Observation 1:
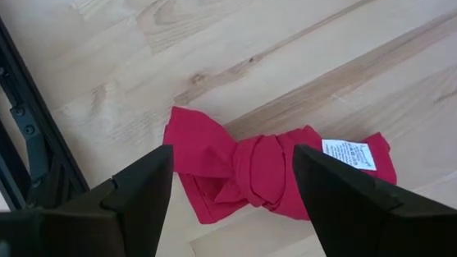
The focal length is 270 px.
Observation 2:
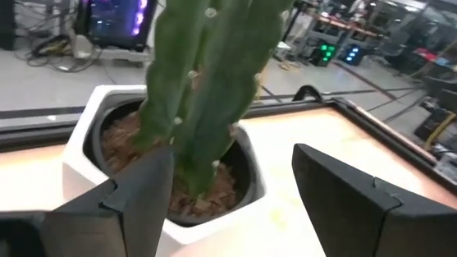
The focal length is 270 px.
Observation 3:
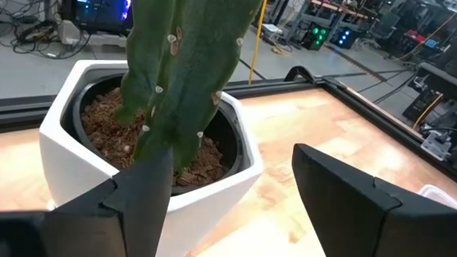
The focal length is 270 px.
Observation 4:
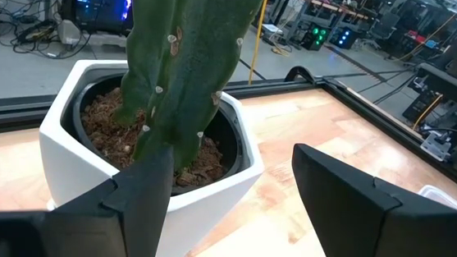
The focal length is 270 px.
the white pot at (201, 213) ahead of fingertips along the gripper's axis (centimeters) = 3
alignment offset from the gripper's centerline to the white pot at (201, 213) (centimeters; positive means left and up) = [2, -5]
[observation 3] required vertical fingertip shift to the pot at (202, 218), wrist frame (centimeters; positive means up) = -6
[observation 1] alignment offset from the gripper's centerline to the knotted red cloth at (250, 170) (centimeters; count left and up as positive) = [-2, -7]
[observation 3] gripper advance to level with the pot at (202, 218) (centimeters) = 3
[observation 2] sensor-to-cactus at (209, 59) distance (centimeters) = 12
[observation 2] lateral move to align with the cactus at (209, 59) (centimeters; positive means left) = 1
